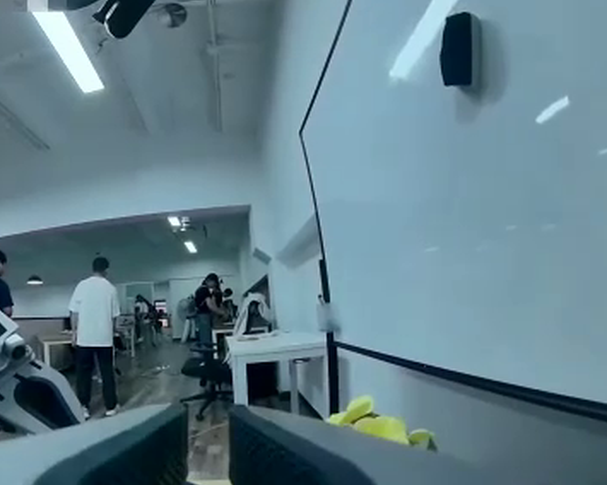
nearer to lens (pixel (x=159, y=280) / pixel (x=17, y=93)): pixel (x=17, y=93)
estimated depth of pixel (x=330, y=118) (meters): 0.9
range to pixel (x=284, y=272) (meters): 2.8
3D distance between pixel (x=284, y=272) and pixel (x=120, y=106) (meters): 2.8
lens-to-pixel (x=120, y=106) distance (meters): 2.4
